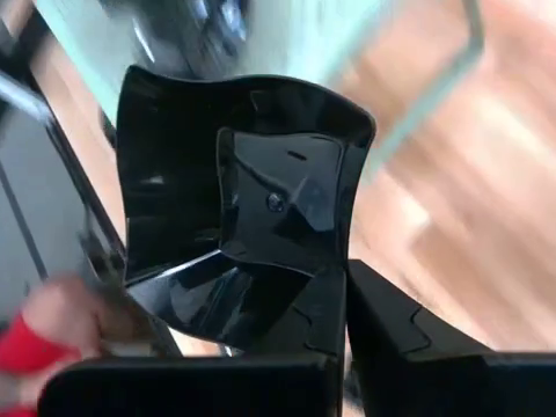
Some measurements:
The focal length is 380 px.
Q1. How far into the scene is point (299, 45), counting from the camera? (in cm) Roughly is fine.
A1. Approx. 38 centimetres

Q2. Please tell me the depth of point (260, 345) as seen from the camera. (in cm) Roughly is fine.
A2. Approx. 6 centimetres

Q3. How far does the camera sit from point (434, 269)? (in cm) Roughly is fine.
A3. Approx. 30 centimetres

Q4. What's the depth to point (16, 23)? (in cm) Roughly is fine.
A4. Approx. 68 centimetres

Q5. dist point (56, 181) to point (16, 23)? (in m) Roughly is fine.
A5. Approx. 0.30 metres

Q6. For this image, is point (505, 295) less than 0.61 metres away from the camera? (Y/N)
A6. Y

